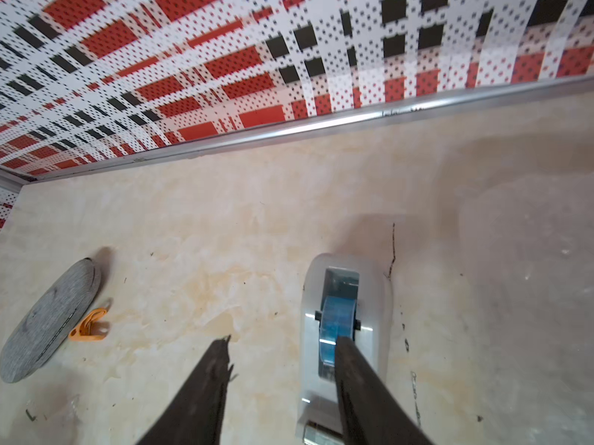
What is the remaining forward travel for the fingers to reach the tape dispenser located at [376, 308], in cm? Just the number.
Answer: 5.4
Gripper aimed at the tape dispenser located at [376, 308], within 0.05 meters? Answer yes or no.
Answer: No
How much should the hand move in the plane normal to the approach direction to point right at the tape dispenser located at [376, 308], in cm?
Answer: right by 6.1, then down by 2.9
